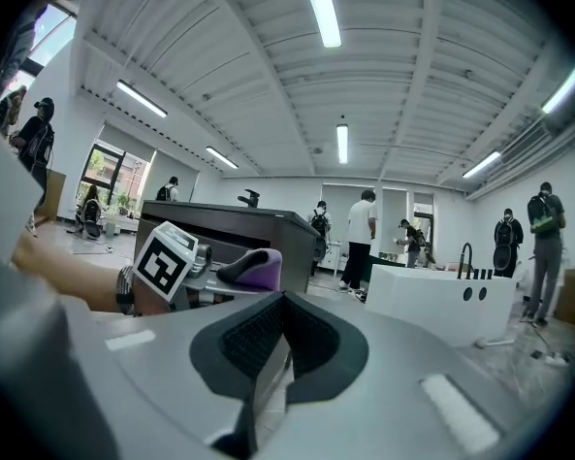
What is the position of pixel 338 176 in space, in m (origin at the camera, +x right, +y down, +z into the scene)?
(1.516, -1.563, 4.016)

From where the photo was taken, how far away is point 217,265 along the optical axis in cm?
23.4

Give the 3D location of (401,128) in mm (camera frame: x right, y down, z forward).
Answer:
(1976, -1688, 1803)

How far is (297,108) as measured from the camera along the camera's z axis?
208.8cm

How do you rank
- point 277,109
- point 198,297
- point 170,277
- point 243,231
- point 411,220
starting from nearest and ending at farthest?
point 170,277 → point 198,297 → point 243,231 → point 277,109 → point 411,220

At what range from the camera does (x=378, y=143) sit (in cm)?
253.2

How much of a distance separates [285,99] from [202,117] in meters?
1.945

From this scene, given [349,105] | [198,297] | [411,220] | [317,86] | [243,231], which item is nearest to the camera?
[198,297]

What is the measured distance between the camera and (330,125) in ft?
7.814

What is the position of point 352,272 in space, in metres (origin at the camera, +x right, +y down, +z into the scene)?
(1.065, 0.702, 2.283)

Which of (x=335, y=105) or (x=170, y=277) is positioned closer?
(x=170, y=277)

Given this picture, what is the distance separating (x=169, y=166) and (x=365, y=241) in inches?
223.17

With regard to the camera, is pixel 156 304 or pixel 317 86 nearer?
pixel 156 304

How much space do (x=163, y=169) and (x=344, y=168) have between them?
558.6 cm

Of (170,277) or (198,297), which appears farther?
(198,297)

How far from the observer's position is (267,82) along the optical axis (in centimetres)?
162.1

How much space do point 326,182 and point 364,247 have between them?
9.208 ft

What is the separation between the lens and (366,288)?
96.96 inches

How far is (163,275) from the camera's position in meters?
0.135

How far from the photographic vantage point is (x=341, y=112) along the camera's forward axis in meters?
1.996

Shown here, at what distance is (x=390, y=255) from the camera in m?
3.669

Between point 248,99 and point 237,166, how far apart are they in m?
2.340

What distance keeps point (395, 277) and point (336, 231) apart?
3344mm
